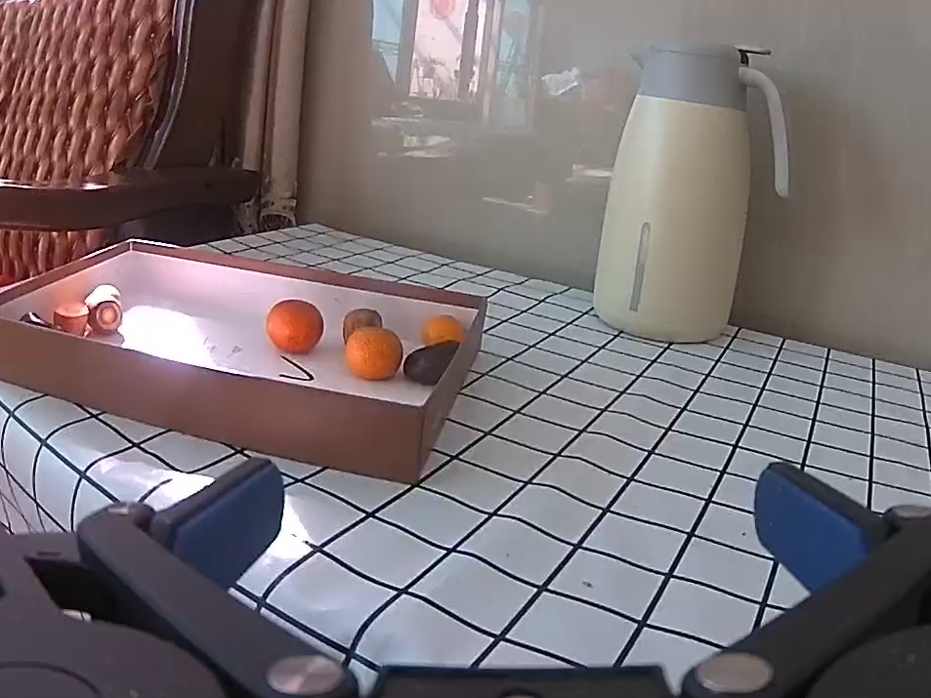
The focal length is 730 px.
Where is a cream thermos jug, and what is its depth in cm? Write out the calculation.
Position in the image: (673, 233)
Edge pixels: (670, 340), (726, 46)
Span in pixels = √((726 − 670)² + (340 − 46)²) = 299 px
Actual span ≈ 27.1 cm
Distance = focal length × actual span / span in pixels = 730 × 27.1 / 299 = 66.2 cm
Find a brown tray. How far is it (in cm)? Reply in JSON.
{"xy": [190, 321], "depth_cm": 54.9}
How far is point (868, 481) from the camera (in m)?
0.428
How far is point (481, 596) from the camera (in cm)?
29.7
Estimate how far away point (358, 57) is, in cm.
92.7
